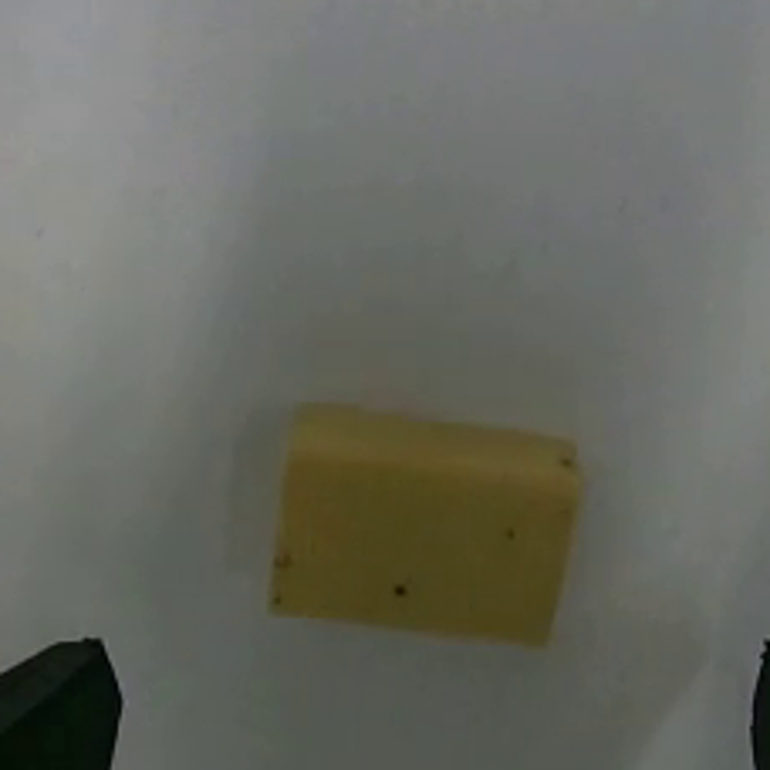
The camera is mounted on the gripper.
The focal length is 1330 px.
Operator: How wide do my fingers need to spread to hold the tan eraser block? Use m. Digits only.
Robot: 0.03
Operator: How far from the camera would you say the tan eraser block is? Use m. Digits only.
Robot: 0.14
